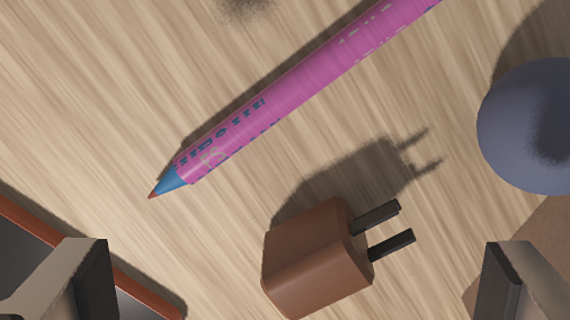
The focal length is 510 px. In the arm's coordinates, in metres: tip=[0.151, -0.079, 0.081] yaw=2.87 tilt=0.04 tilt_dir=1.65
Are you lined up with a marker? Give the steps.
Marker: at (324, 64)
Going straight down, the gripper lands at: (293, 150)
Offset right in the picture ≈ 0.010 m
Offset up in the picture ≈ 0.035 m
Picture right, in the arm's axes = (cos(yaw), sin(yaw)) = (cos(2.87), sin(2.87)) = (-0.963, 0.268)
Picture up, in the arm's axes = (-sin(yaw), cos(yaw)) = (-0.268, -0.963)
Move = offset right × picture right + offset up × picture up = 0.010 × (-0.963, 0.268) + 0.035 × (-0.268, -0.963) = (-0.019, -0.031) m
Goal = tip + move = (0.151, -0.079) + (-0.019, -0.031) = (0.132, -0.110) m
Length of the move = √((-0.019)² + (-0.031)²) = 0.036 m
Lined up (within 0.02 m)? 0.036 ≥ 0.02, so no
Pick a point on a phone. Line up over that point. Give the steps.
Phone: at (5, 255)
Going straight down, the gripper lands at: (293, 150)
Offset right in the picture ≈ -0.110 m
Offset up in the picture ≈ -0.040 m
Picture right, in the arm's axes = (cos(yaw), sin(yaw)) = (cos(2.87), sin(2.87)) = (-0.963, 0.268)
Picture up, in the arm's axes = (-sin(yaw), cos(yaw)) = (-0.268, -0.963)
Move = offset right × picture right + offset up × picture up = -0.110 × (-0.963, 0.268) + (-0.040) × (-0.268, -0.963) = (0.117, 0.009) m
Goal = tip + move = (0.151, -0.079) + (0.117, 0.009) = (0.268, -0.070) m
Length of the move = √(0.117² + 0.009²) = 0.117 m
Lined up before moving (within 0.02 m)? 0.117 ≥ 0.02, so no
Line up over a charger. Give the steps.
Charger: at (324, 256)
Going straight down, the gripper lands at: (293, 150)
Offset right in the picture ≈ 0.010 m
Offset up in the picture ≈ -0.022 m
Picture right, in the arm's axes = (cos(yaw), sin(yaw)) = (cos(2.87), sin(2.87)) = (-0.963, 0.268)
Picture up, in the arm's axes = (-sin(yaw), cos(yaw)) = (-0.268, -0.963)
Move = offset right × picture right + offset up × picture up = 0.010 × (-0.963, 0.268) + (-0.022) × (-0.268, -0.963) = (-0.004, 0.024) m
Goal = tip + move = (0.151, -0.079) + (-0.004, 0.024) = (0.147, -0.055) m
Length of the move = √((-0.004)² + 0.024²) = 0.024 m
Lined up before moving (within 0.02 m)? 0.024 ≥ 0.02, so no
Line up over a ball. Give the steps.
Ball: at (554, 126)
Going straight down, the gripper lands at: (293, 150)
Offset right in the picture ≈ 0.071 m
Offset up in the picture ≈ 0.025 m
Picture right, in the arm's axes = (cos(yaw), sin(yaw)) = (cos(2.87), sin(2.87)) = (-0.963, 0.268)
Picture up, in the arm's axes = (-sin(yaw), cos(yaw)) = (-0.268, -0.963)
Move = offset right × picture right + offset up × picture up = 0.071 × (-0.963, 0.268) + 0.025 × (-0.268, -0.963) = (-0.075, -0.005) m
Goal = tip + move = (0.151, -0.079) + (-0.075, -0.005) = (0.076, -0.084) m
Length of the move = √((-0.075)² + (-0.005)²) = 0.075 m
Lined up before moving (within 0.02 m)? 0.075 ≥ 0.02, so no
